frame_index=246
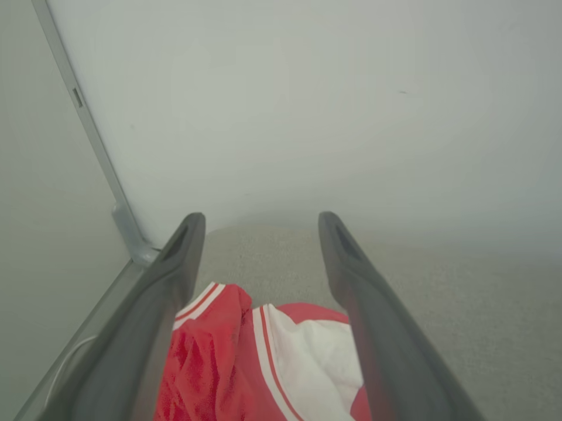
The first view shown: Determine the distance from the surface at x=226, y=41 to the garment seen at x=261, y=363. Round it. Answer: Approx. 18 inches.
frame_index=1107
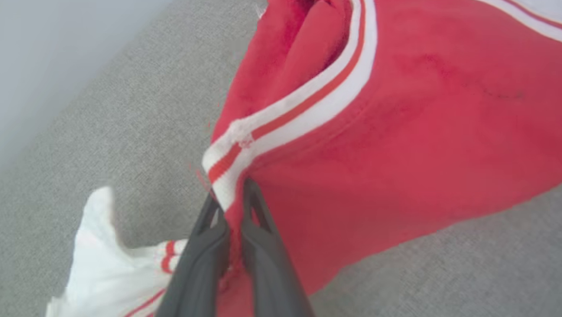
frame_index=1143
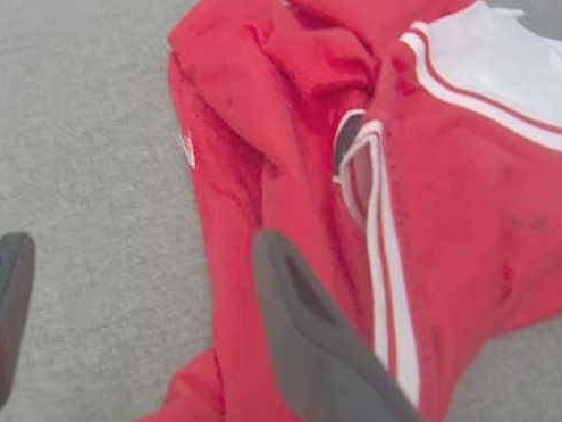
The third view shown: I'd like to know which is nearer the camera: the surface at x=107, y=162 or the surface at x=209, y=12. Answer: The surface at x=107, y=162.
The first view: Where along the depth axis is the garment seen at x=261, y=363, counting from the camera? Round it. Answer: Approx. 10 inches.
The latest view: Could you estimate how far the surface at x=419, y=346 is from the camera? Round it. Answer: Approx. 7 inches.
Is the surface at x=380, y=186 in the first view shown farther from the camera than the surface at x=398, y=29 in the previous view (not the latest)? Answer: Yep.
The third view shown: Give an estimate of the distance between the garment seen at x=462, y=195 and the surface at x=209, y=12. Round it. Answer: Approx. 6 inches.
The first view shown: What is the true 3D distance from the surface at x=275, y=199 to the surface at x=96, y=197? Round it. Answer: Approx. 16 inches.
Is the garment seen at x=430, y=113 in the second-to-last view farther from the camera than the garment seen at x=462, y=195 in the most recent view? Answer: Nope.
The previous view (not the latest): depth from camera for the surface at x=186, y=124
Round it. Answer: Approx. 9 inches.
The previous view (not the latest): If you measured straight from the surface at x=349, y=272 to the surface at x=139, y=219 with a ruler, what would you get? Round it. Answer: Approx. 6 inches.
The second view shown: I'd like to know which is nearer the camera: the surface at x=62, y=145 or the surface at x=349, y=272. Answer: The surface at x=349, y=272.
